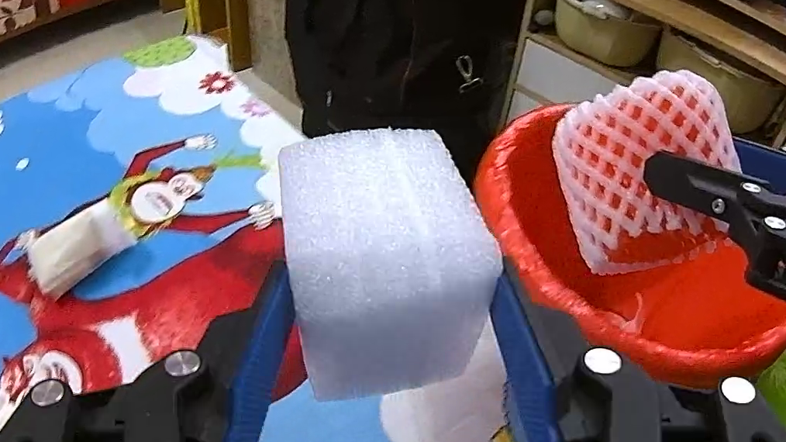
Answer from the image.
In real life, the white foam block at column 393, row 254 is about 78mm long.
Edge to edge, the white foam block at column 393, row 254 spans 50mm.
The image puts the white foam block at column 393, row 254 at a depth of 111mm.
